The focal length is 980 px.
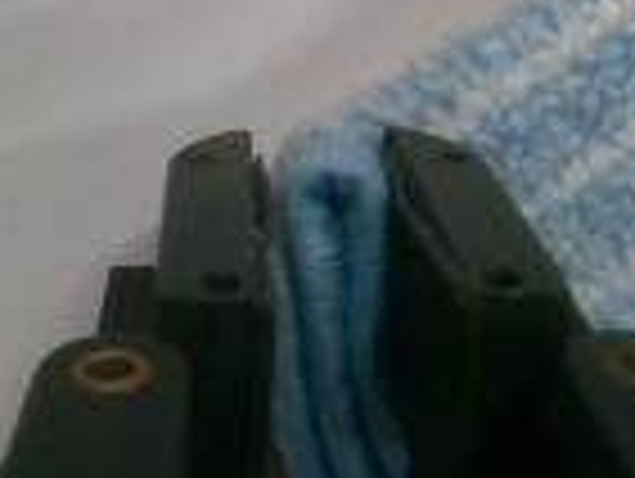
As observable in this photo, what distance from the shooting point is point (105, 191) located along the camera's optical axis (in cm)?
11.2

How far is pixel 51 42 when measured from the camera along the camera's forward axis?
11.6 centimetres

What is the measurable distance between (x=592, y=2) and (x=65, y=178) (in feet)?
0.205

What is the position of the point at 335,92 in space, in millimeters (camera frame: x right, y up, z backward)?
(2, 19, -126)

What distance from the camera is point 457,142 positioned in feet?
0.330

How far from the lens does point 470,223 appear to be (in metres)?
0.081

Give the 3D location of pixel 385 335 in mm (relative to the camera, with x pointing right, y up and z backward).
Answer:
(6, -9, -90)

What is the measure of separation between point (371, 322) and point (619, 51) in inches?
1.69

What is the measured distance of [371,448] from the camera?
0.290ft

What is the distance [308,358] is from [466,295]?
22 mm

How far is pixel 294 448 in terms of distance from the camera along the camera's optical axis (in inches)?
3.53

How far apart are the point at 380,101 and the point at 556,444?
42mm

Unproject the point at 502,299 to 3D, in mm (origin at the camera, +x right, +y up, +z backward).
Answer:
(13, -4, -72)

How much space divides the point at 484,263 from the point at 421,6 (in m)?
0.069

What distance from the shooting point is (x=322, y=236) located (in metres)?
0.091

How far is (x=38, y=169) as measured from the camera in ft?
0.362

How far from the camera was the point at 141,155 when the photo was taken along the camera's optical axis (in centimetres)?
11.5

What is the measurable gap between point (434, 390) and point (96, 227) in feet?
0.159
